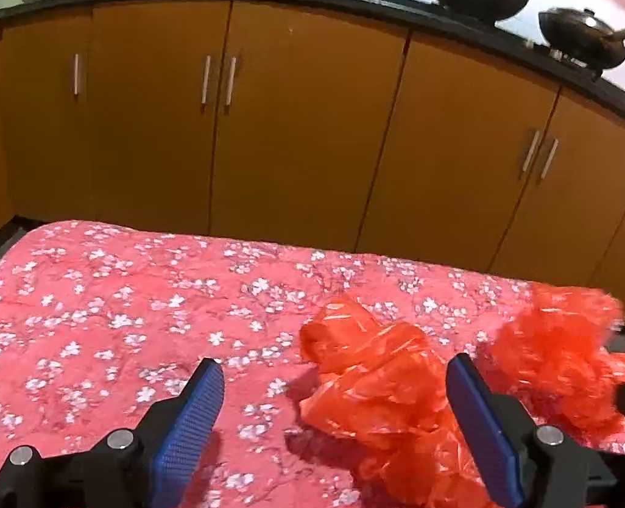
distance from pixel (575, 5) to the red flowered cloth near (93, 330) (inches): 66
viewer distance to pixel (564, 327) (inches): 7
proximity winner pixel (47, 48) vs the red flowered cloth near (93, 330): red flowered cloth near (93, 330)
depth of pixel (137, 497) (inches): 2
pixel (159, 314) observed depth (inches): 9
proximity winner pixel (464, 83) vs pixel (575, 5): pixel (464, 83)
d(pixel (31, 222), pixel (564, 327)) (inches): 55
pixel (464, 83)–pixel (47, 48) distance (inches): 41
